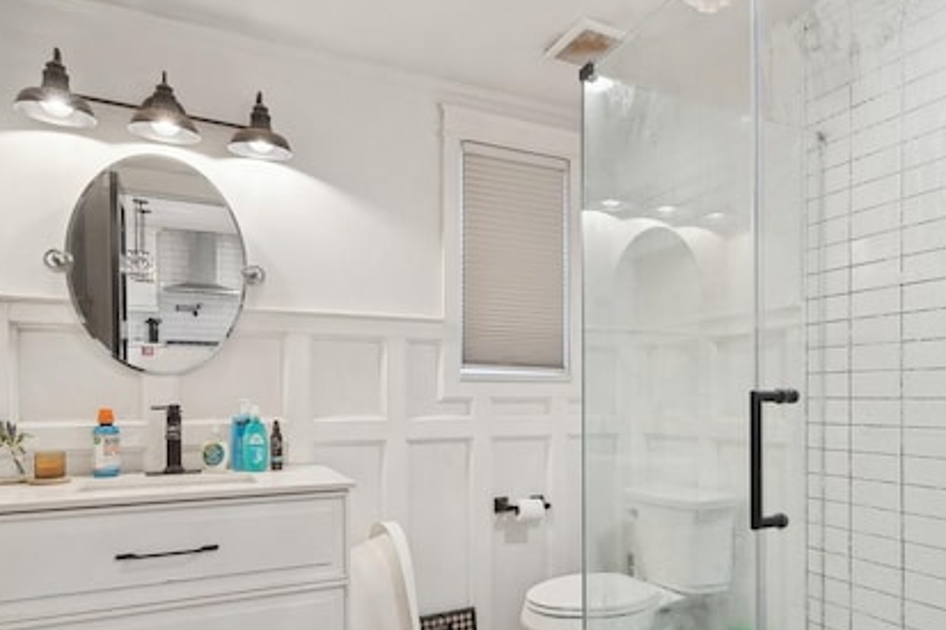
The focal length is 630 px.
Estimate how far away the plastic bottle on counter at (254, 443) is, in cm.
205.7
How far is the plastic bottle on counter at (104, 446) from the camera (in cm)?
190.8
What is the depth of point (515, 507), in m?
2.573
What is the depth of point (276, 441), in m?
2.125
